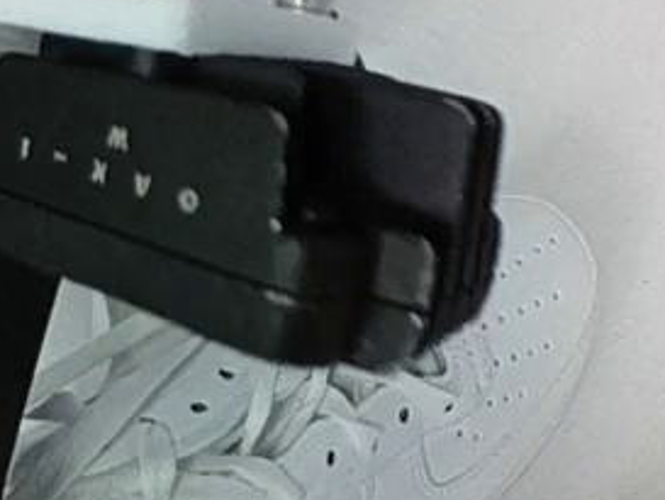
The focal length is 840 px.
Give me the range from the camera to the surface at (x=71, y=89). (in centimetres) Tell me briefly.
The camera sees the surface at (x=71, y=89) at a depth of 7.4 cm.
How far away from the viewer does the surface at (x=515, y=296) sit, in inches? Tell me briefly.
The surface at (x=515, y=296) lies at roughly 9.8 in from the camera.
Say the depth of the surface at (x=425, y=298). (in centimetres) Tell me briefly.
The range from the camera to the surface at (x=425, y=298) is 7.4 cm.
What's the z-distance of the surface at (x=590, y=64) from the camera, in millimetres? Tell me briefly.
The surface at (x=590, y=64) appears at a camera distance of 356 mm.
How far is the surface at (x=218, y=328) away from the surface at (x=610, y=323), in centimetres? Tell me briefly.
The surface at (x=218, y=328) and the surface at (x=610, y=323) are 26.8 cm apart.
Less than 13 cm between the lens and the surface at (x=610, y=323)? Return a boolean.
false
